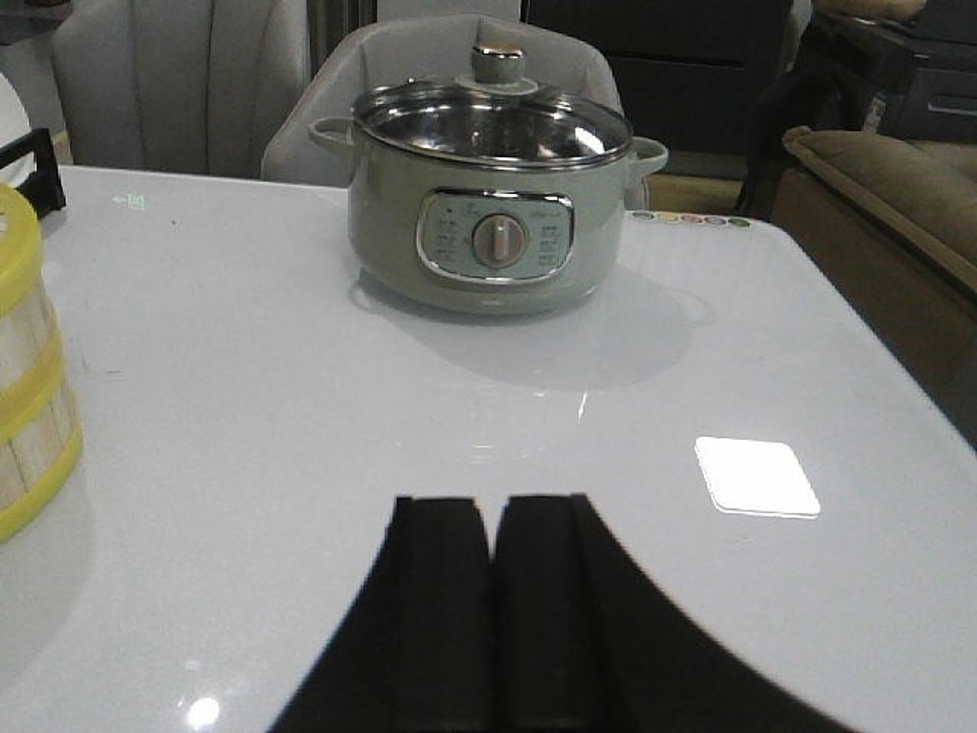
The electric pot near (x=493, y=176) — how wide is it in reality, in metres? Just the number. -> 0.254
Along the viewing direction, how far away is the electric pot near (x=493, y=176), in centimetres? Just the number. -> 55.1
